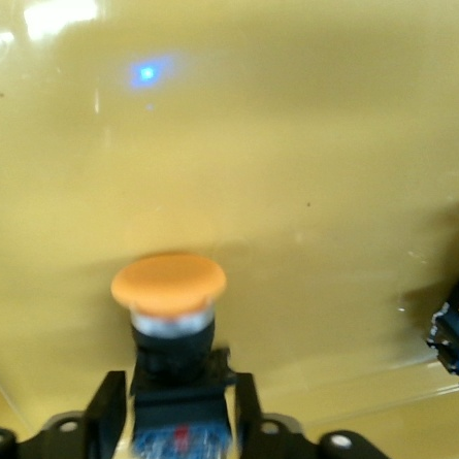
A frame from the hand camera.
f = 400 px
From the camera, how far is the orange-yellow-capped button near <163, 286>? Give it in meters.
It's about 0.139 m away.
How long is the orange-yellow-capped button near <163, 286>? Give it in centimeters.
4.1 cm, roughly.
